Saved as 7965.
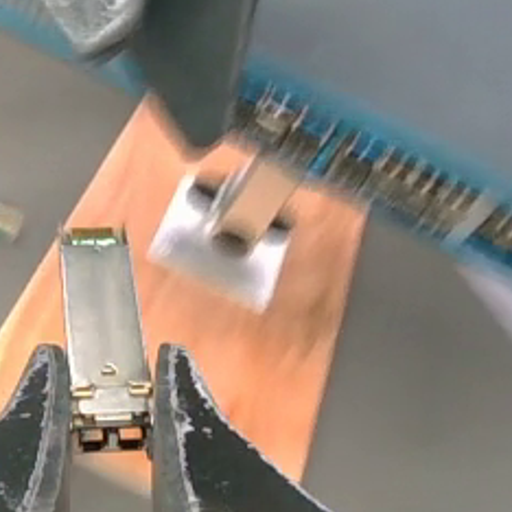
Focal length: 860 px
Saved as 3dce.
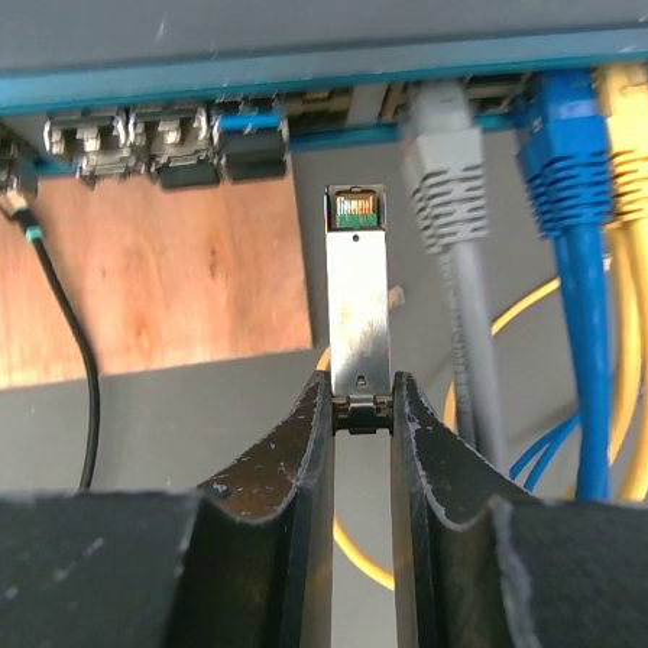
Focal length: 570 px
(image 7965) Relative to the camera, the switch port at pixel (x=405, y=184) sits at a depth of 34.2 cm.
